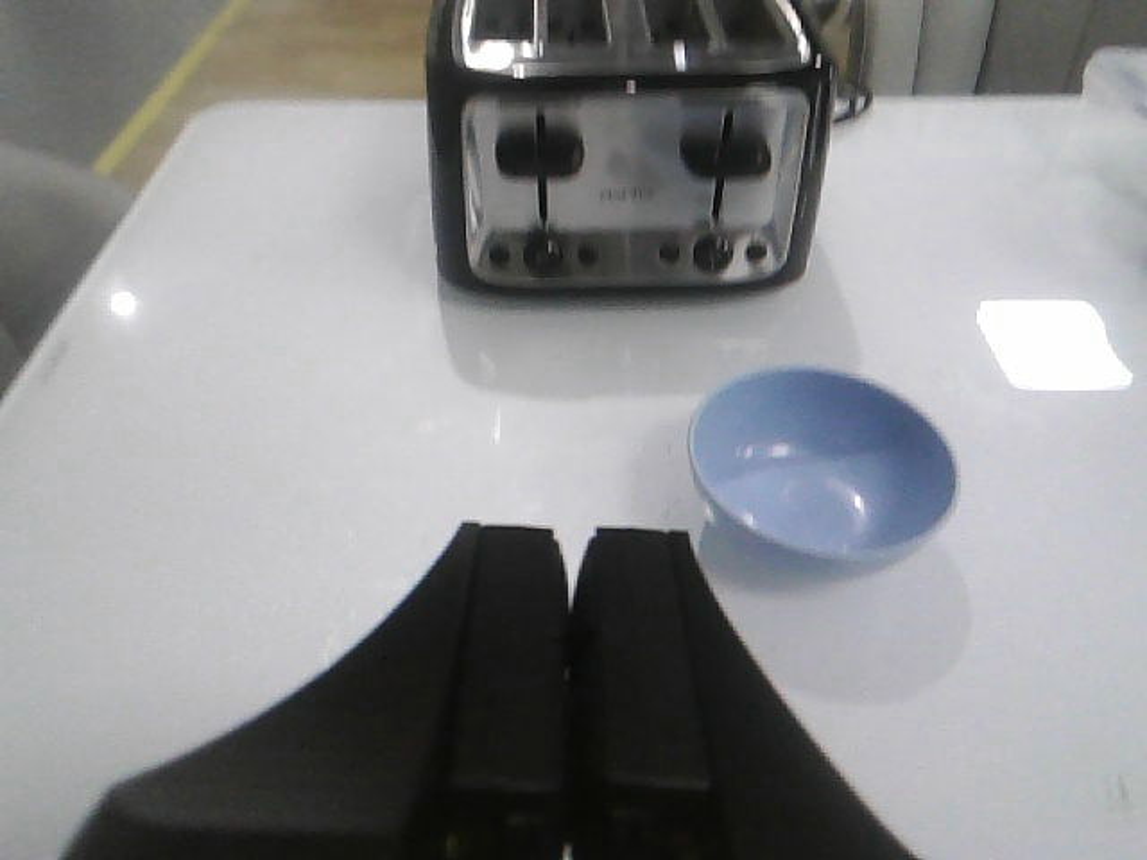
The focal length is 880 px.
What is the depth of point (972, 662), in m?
0.428
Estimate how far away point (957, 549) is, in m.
0.478
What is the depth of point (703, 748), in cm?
7.6
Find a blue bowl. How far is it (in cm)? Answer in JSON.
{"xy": [814, 457], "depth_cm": 50.8}
